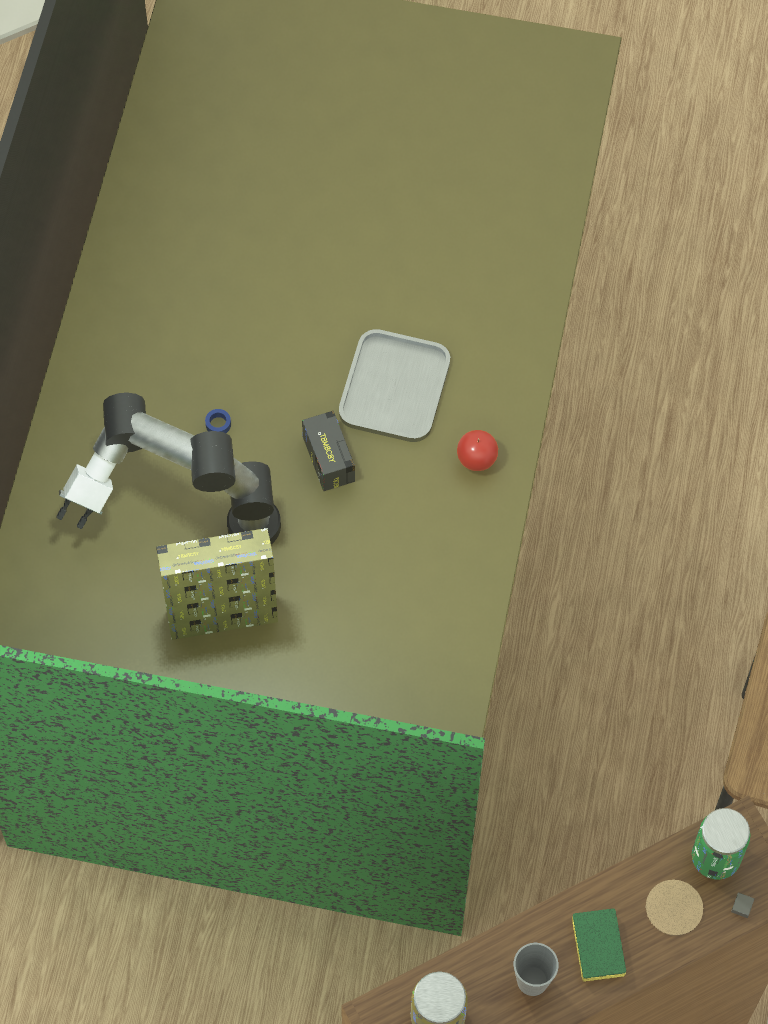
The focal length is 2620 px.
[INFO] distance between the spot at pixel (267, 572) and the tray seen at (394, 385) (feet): 1.9
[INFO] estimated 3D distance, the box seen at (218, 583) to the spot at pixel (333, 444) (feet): 1.4
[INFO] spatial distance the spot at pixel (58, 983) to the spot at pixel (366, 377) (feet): 4.7
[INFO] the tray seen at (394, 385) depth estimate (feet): 16.5
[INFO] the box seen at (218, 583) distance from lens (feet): 15.1
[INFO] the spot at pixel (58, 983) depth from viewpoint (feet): 17.8
